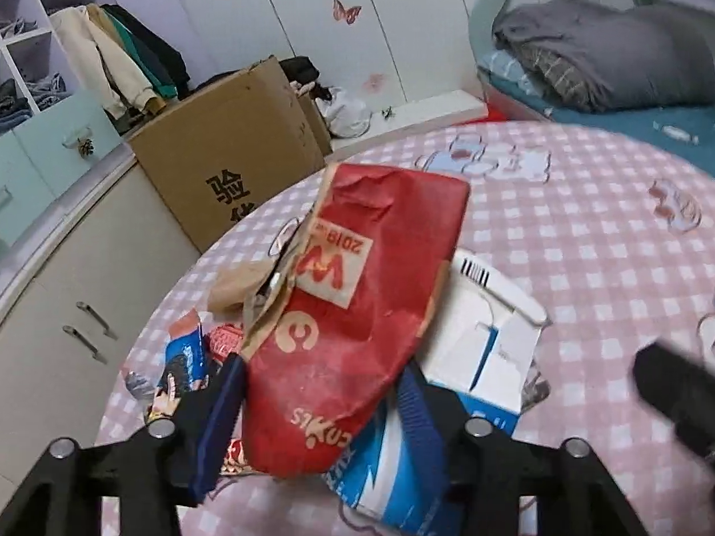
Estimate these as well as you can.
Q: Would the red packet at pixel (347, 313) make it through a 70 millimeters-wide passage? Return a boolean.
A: true
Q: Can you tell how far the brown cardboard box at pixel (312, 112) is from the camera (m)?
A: That's 1.194 meters.
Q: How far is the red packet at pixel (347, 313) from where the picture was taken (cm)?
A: Looks like 11.6 centimeters.
